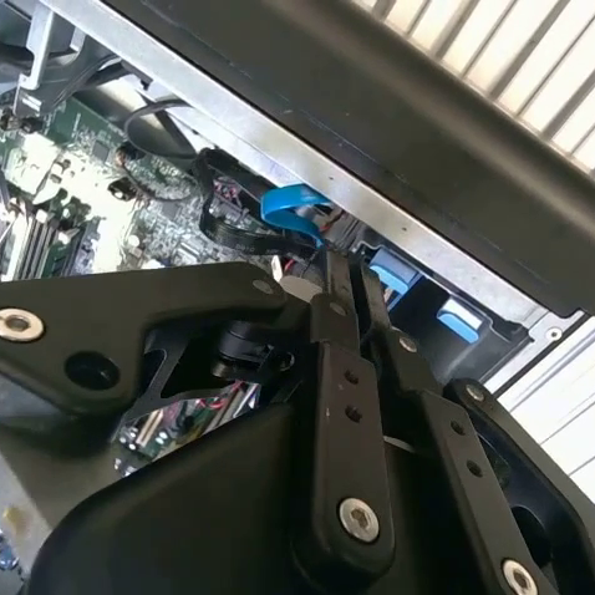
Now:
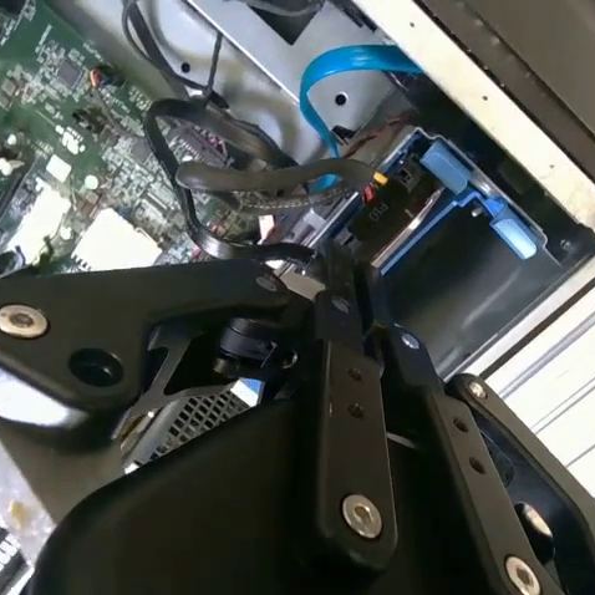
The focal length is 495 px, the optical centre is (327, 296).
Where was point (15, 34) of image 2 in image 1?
[54, 124]
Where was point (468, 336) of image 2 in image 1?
hidden
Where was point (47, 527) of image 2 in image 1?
on the gripper
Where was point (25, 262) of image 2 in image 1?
hidden
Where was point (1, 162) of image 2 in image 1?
[61, 235]
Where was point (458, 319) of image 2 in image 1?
[442, 367]
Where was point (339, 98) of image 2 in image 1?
hidden
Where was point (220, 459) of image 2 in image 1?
on the gripper
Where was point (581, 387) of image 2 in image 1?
out of view
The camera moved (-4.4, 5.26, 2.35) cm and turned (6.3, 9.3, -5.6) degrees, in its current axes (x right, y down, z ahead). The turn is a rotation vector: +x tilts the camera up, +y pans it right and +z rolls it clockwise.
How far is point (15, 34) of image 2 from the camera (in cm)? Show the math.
In image 1: (54, 124)
Lens distortion: small
Corrected for the turn = (54, 124) rotated by (-6.3, -9.3, 5.6) degrees = (-31, 137)
Disparity in y = 137 - 34 = 103 px
Pixels from centre = 137 - 296 = -159 px
Depth = (focal length * move down - pixels from centre * move ahead) / disparity = (495 * 5.26 - (-159) * 2.35) / 103 = (2603.7 - (-373.65)) / 103 = 2977.35 / 103 = 28.9 cm
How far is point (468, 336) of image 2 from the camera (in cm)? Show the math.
In image 1: hidden, so can't triangulate
Depth: about 18.9 cm
